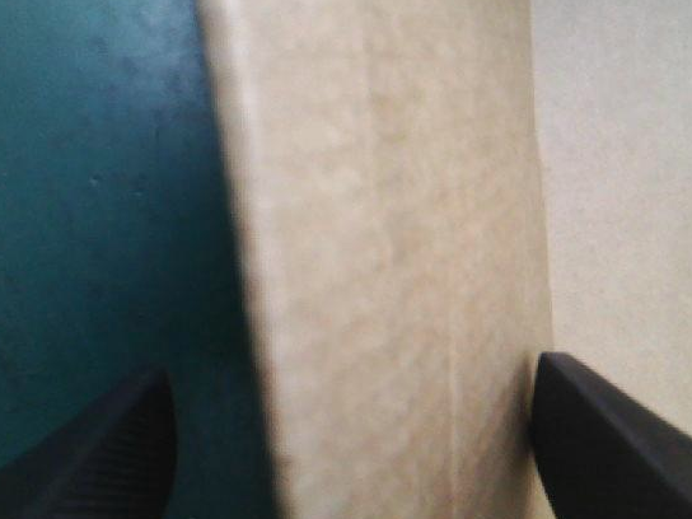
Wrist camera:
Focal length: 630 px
(1) Compute the norm of the vector from the surface at (6, 124) to the surface at (106, 45). Give it in millimetres. Leave out the unit.
Solution: 29
(2) What's the z-distance of the surface at (106, 45) from the camera? Give it in millimetres. Leave out the unit.
Solution: 143
(3) Tell me which of the surface at (6, 124) and the surface at (468, 258) sits nearer to the lens.
Solution: surface at (468, 258)
(4) How far is the surface at (468, 258) from the surface at (136, 29)? Give it in millimetres. Leave out the unit.
Solution: 95
